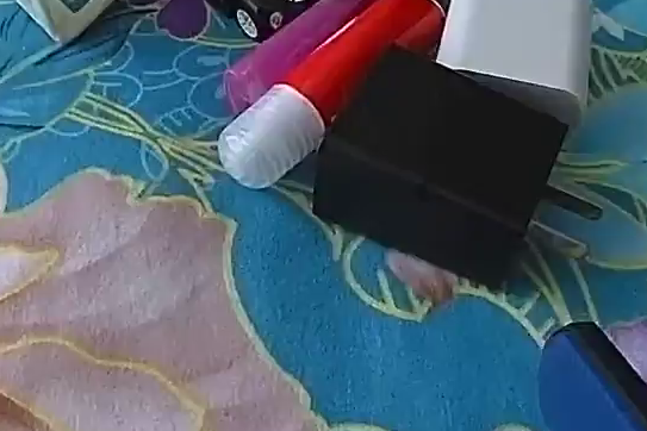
[request] If the image centre were the origin and the x-axis pointed right, would the black box seen at (431, 163)'s x value be negative or positive? Format: JSON
[reply] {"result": "positive"}
[request] To look directly at the white box seen at (517, 35), should a person facing the camera head-on turn left or right? Format: JSON
[reply] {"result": "left"}
